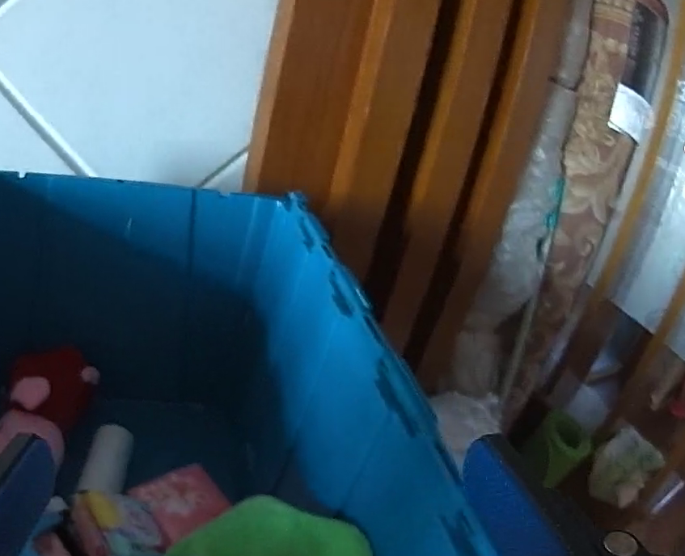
<question>Please report the distance between the lens and the spot at pixel (479, 347). Reply in plain English.</question>
<answer>The camera sees the spot at pixel (479, 347) at a depth of 104.4 cm.</answer>
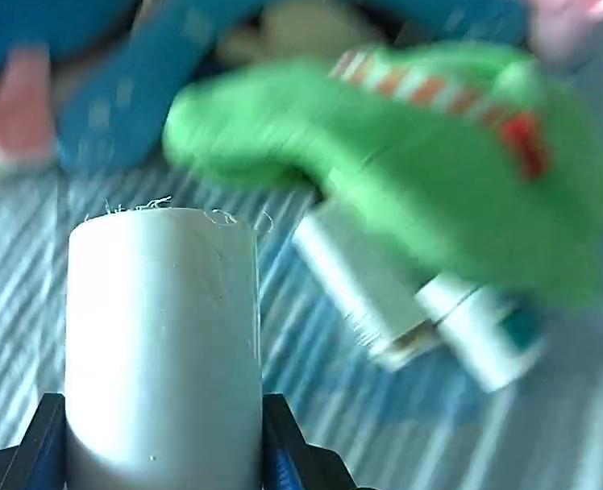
<question>Please report the distance between the lens and the spot at pixel (164, 293). Reply in plain English.</question>
<answer>The camera sees the spot at pixel (164, 293) at a depth of 9.3 cm.</answer>
